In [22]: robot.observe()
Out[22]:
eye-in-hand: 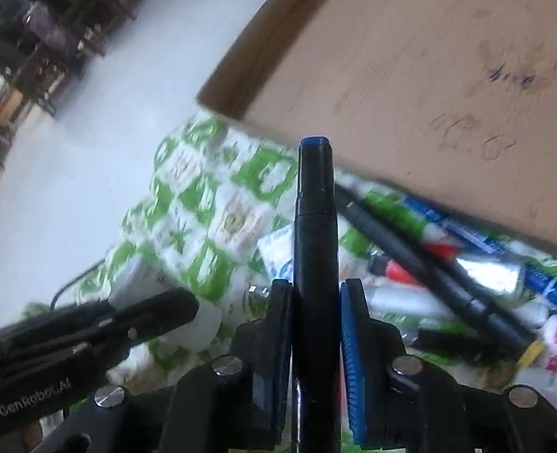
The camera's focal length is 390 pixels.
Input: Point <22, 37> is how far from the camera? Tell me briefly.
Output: About 226 centimeters from the camera.
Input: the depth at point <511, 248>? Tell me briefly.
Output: I'd estimate 15 centimeters.
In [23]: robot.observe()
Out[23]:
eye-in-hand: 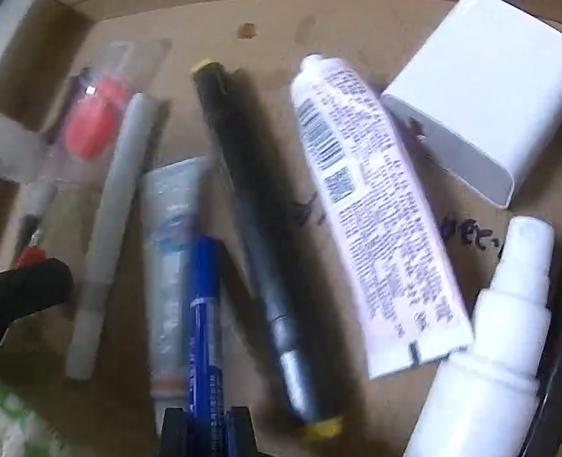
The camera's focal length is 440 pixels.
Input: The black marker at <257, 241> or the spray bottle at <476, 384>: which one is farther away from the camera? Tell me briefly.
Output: The black marker is the farther one.
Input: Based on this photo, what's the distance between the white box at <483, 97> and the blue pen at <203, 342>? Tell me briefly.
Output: Just about 10 centimeters.
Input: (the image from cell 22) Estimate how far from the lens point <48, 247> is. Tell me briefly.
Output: About 175 centimeters.
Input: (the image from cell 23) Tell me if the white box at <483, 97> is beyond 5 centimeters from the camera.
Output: yes
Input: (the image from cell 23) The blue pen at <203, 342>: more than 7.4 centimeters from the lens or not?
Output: yes
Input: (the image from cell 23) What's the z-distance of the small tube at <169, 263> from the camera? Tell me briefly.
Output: It's roughly 15 centimeters from the lens.
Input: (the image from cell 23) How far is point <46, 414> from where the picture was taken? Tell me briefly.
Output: That's 16 centimeters.
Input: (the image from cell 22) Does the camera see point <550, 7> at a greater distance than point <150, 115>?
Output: no
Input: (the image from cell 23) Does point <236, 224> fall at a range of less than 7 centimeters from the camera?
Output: no
